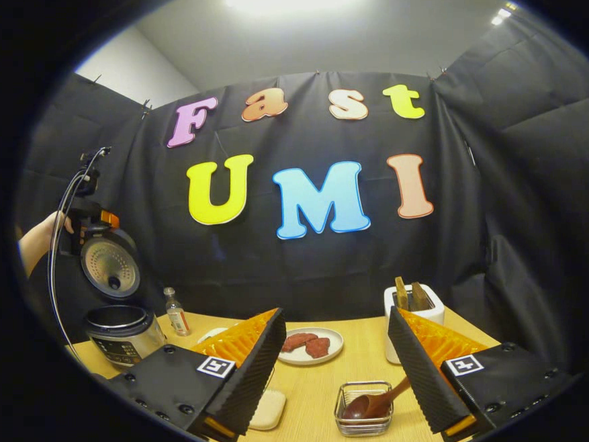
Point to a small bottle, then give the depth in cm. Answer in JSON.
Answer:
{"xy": [176, 312], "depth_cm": 61.1}

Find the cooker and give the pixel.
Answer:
[119,331]

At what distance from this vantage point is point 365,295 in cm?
76.4

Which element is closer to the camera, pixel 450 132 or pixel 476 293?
pixel 476 293

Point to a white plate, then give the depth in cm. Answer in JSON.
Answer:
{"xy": [336, 343], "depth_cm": 49.4}

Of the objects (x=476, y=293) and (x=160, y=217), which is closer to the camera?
(x=476, y=293)

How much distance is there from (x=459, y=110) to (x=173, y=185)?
1.470 meters

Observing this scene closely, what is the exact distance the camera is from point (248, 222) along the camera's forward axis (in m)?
0.850

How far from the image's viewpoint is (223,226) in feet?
2.816

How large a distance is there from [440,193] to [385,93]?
67.5 cm

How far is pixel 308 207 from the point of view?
82.7 cm

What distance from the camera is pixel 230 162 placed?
87.5cm

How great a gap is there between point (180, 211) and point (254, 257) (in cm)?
42.6

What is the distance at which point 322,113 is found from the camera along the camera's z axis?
885 mm

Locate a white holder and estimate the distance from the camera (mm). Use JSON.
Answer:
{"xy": [434, 315], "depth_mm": 312}

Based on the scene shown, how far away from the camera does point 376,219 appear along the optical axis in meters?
0.794

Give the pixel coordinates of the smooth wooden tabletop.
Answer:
(315, 392)

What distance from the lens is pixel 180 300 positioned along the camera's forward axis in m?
0.850

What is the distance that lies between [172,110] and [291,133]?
2.658 feet

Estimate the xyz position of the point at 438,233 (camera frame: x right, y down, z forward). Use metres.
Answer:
(0.601, 0.061, 0.757)

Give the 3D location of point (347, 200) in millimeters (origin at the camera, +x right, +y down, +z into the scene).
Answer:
(204, -91, 814)

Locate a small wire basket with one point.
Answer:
(364, 428)
